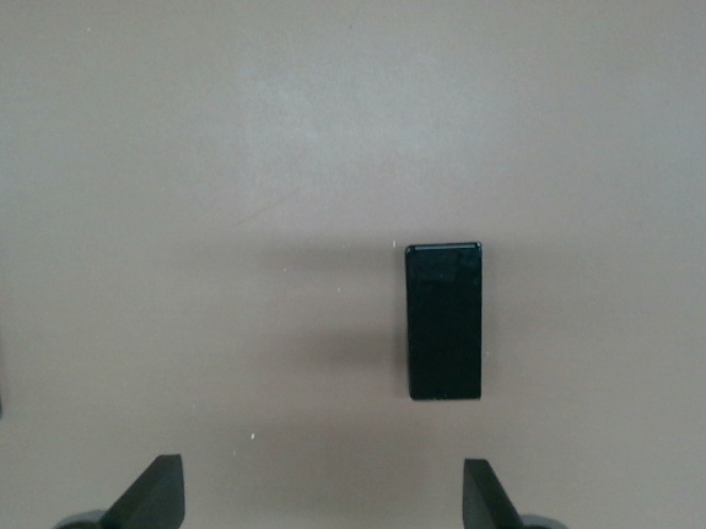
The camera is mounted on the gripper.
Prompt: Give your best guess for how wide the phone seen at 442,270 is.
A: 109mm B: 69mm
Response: B

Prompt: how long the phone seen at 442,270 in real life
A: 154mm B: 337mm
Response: A

